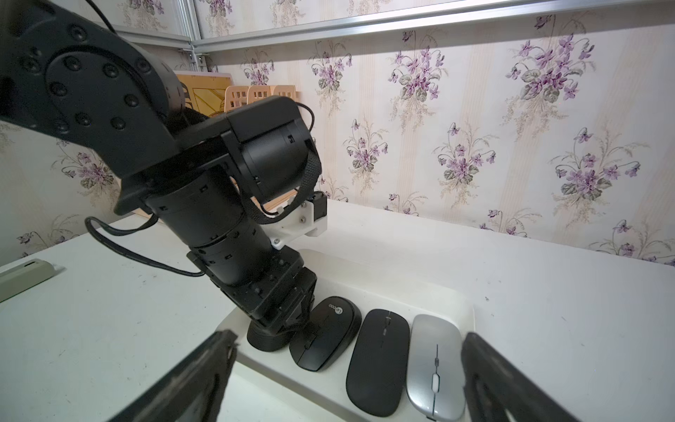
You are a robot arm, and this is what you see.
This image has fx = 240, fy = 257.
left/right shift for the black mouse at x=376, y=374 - Right 37 mm
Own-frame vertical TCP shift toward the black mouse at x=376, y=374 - Down
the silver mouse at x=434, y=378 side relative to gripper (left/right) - Right
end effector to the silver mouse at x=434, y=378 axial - 83 mm
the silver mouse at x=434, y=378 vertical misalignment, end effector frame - Down 166 mm
